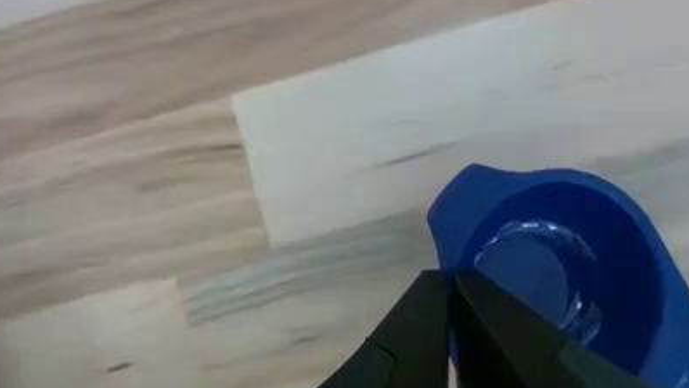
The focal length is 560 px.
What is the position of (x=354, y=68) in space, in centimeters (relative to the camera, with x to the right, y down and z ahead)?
(0.3, -3.2, 14.2)

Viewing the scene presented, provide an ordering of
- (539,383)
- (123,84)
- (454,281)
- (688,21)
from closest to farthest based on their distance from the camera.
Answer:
(539,383) → (454,281) → (688,21) → (123,84)

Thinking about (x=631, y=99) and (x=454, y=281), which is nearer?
(x=454, y=281)

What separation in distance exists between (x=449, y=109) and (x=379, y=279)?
0.046m

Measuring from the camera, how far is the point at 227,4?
14.6cm

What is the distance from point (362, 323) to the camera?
145 mm

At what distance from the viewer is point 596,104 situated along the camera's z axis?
0.440ft

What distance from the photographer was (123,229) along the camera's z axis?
15.2 cm

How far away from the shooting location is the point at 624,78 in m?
0.133

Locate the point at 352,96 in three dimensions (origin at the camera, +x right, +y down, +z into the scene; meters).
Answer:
(0.002, -0.025, 0.143)

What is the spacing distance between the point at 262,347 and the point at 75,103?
3.16 inches

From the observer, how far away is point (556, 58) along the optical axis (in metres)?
0.135

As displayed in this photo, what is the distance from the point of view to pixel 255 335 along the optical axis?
14.8 cm

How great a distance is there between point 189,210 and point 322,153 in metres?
0.038

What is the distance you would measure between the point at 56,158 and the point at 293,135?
6.3cm

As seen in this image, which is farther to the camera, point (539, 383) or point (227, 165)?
point (227, 165)

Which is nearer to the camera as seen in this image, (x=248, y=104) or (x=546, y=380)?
(x=546, y=380)

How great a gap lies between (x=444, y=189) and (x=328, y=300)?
41 mm

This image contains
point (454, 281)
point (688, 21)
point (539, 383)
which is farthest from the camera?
point (688, 21)

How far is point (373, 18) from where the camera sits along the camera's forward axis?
141mm

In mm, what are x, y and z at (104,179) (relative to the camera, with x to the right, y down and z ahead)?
(-62, -4, 152)

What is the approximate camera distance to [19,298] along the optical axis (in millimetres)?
157

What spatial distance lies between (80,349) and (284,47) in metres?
0.096
